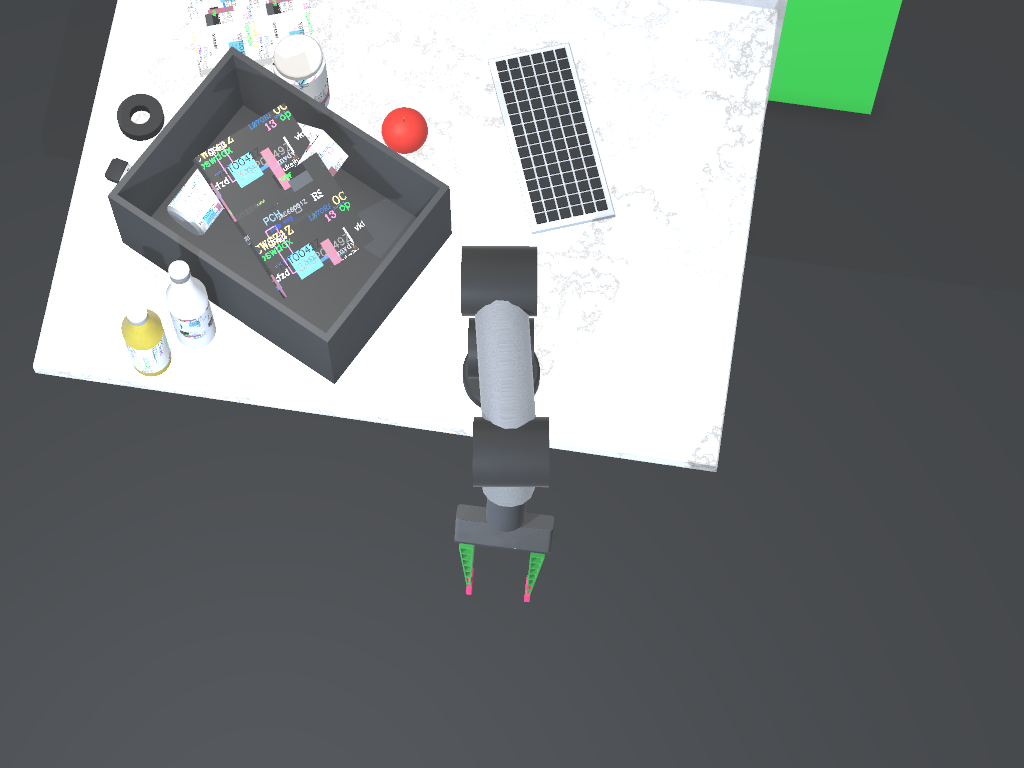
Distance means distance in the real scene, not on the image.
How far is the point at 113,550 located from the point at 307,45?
1207mm

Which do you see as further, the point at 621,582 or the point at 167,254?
the point at 621,582

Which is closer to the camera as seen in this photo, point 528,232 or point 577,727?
point 528,232

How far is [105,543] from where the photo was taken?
4920 mm

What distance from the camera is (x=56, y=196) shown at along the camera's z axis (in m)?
5.16

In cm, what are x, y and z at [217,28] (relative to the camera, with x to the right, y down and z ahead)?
(-45.8, -55.3, 426.2)

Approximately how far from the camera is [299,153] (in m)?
4.00

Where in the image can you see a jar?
[302,66]

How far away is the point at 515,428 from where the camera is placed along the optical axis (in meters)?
3.39

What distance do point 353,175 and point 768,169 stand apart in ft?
4.05

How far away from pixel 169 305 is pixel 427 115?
1.783 feet

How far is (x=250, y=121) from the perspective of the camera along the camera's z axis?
4229 millimetres

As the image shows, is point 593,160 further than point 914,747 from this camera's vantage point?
No

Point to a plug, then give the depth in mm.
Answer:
(117, 170), 4190 mm

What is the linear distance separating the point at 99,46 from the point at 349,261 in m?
1.34

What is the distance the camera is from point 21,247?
5125 mm

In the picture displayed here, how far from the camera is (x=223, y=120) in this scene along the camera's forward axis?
420.4cm

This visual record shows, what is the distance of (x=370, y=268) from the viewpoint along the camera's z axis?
4.14 metres

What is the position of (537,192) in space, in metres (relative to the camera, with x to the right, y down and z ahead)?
(0.039, -0.292, 4.172)
